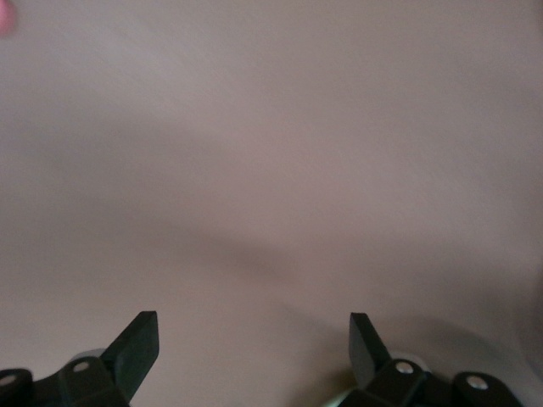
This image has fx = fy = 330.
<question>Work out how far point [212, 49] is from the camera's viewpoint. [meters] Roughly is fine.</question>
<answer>0.24</answer>
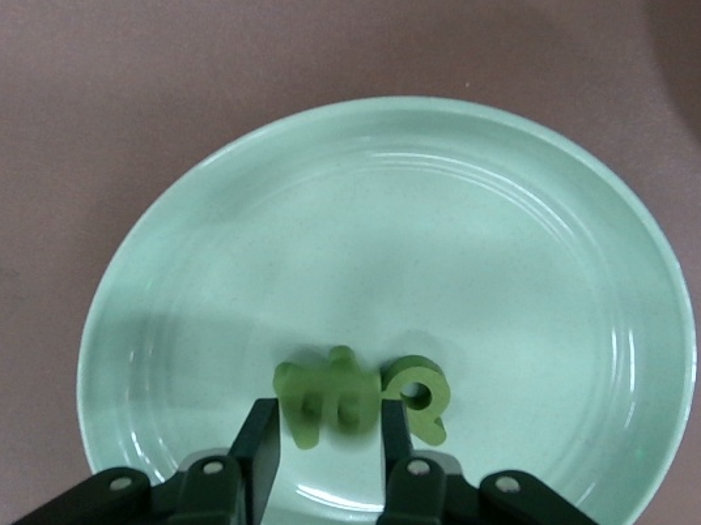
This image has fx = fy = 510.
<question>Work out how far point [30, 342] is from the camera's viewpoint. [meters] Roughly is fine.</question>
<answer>0.18</answer>
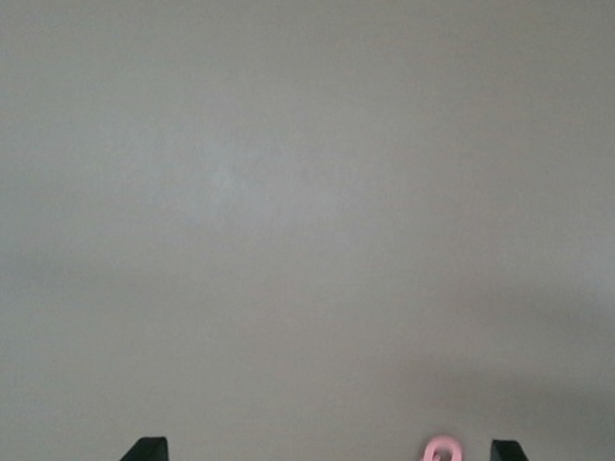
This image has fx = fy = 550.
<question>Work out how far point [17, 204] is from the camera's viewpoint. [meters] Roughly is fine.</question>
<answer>0.55</answer>
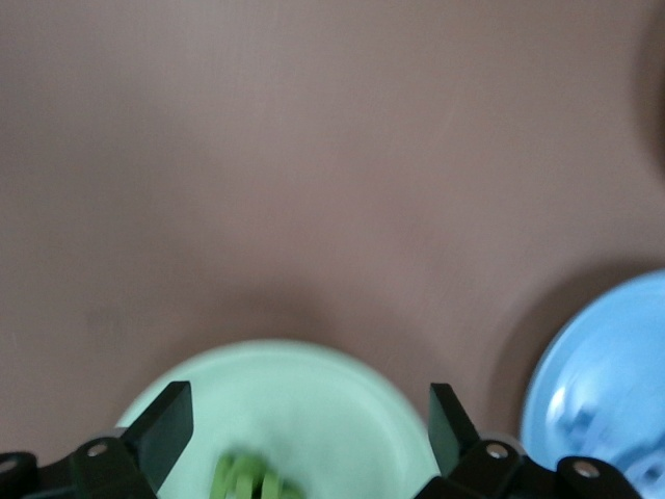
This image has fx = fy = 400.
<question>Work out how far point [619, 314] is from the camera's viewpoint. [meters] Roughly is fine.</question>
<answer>0.24</answer>
